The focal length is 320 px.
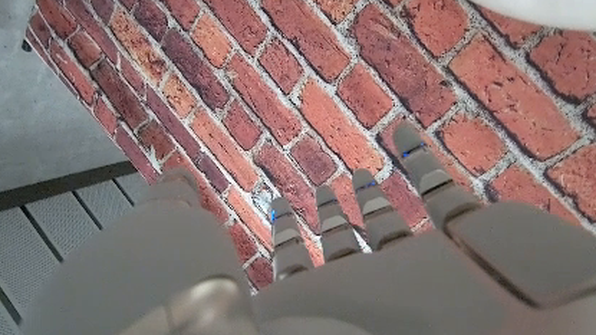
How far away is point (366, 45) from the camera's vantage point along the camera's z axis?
0.495 m

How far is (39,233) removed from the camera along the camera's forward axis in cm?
123.0

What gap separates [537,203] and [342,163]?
0.284m

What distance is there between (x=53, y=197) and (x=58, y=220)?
11.0cm

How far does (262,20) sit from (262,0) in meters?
0.029

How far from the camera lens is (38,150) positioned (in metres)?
1.242

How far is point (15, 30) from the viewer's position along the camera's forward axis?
2.941 ft

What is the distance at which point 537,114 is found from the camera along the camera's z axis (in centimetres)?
42.2

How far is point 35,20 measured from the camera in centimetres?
84.8

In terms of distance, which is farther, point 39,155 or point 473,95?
point 39,155

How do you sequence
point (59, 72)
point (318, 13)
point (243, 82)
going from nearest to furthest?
1. point (318, 13)
2. point (243, 82)
3. point (59, 72)

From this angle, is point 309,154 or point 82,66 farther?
point 82,66

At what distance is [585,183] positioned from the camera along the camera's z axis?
1.361ft

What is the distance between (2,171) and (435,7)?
1507 mm

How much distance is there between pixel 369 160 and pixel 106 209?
1.380 m

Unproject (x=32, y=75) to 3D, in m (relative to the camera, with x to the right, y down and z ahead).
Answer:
(-0.834, -0.264, 1.021)

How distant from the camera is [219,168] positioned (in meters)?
0.686

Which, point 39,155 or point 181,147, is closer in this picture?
point 181,147

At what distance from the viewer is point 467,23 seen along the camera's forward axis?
436mm

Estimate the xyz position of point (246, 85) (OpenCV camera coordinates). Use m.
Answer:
(-0.097, -0.140, 0.606)

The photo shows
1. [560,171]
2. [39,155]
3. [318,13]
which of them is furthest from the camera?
[39,155]

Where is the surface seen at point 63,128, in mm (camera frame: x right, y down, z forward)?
(-911, -137, 1256)

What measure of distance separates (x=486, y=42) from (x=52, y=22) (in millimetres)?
963
